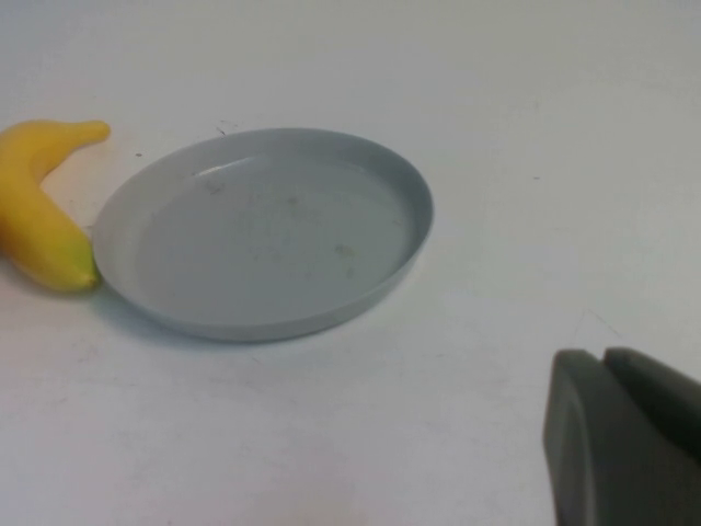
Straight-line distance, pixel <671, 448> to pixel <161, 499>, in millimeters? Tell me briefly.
In the real scene, pixel <671, 448> and pixel <161, 499> are separated by 229 millimeters, point to point.
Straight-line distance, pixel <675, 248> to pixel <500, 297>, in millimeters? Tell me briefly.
In the real scene, pixel <675, 248> and pixel <500, 297> are separated by 112 millimeters, point to point.
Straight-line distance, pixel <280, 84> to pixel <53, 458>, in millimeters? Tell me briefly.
In the real scene, pixel <280, 84> and pixel <53, 458> are separated by 372 millimeters, point to point.
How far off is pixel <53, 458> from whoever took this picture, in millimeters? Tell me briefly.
The z-distance from the camera to pixel <53, 458> is 285 millimeters.
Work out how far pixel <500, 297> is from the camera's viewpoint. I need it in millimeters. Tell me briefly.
Along the camera's viewing axis, pixel <500, 297> is 353 millimeters out.
